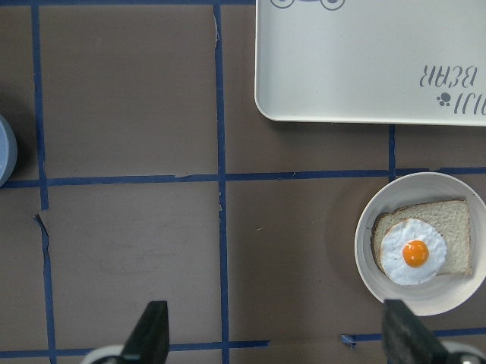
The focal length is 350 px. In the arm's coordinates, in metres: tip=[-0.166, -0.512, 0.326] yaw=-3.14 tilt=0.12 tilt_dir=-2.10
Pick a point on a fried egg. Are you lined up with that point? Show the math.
Fried egg: pixel (414, 249)
Where the gripper would land: (241, 222)
Error right in the picture: about 0.229 m
Error up in the picture: about -0.037 m
Picture right, in the arm's axes = (cos(yaw), sin(yaw)) = (cos(-3.14), sin(-3.14)) = (-1.000, -0.002)
Picture up, in the arm's axes = (-sin(yaw), cos(yaw)) = (0.002, -1.000)
Move = error right * picture right + error up * picture up = 0.229 * (-1.000, -0.002) + (-0.037) * (0.002, -1.000) = (-0.229, 0.037) m
Goal = tip + move = (-0.166, -0.512) + (-0.229, 0.037) = (-0.395, -0.475) m
Length of the move = sqrt((-0.229)^2 + 0.037^2) = 0.232 m
Lined up (within 0.02 m)? 0.232 >= 0.02, so no
